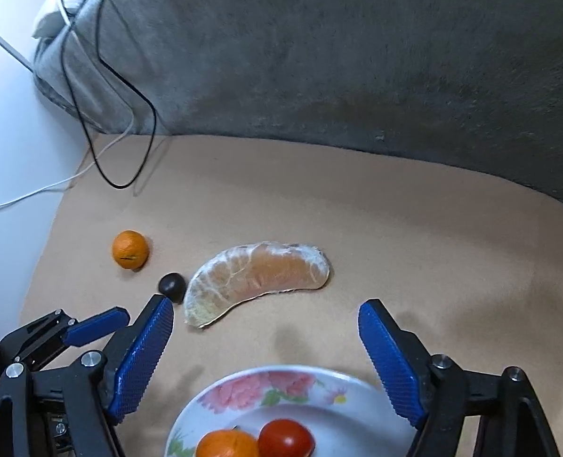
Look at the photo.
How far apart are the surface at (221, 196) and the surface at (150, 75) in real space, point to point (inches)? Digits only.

5.1

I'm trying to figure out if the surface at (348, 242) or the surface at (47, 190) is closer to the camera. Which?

surface at (348, 242)

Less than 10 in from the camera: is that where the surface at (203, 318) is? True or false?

true

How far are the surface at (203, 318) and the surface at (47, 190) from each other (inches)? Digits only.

15.7

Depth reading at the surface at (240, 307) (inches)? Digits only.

7.8

